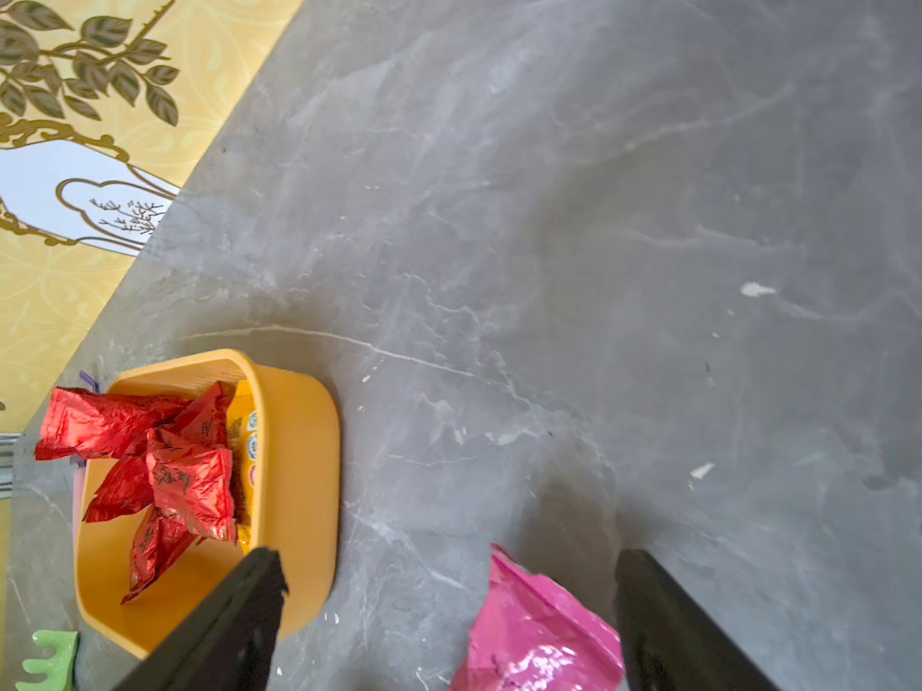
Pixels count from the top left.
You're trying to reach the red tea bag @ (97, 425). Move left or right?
Left.

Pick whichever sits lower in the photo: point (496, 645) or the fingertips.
Point (496, 645).

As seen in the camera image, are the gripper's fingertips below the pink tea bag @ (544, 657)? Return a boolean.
False.

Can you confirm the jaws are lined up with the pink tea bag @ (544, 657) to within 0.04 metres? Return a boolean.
False

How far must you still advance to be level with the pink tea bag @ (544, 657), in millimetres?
Approx. 27 millimetres.

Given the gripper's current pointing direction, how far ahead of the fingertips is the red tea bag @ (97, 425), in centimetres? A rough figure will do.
Approx. 20 centimetres.

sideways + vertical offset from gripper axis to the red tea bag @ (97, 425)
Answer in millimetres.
Left by 259 millimetres, down by 132 millimetres.

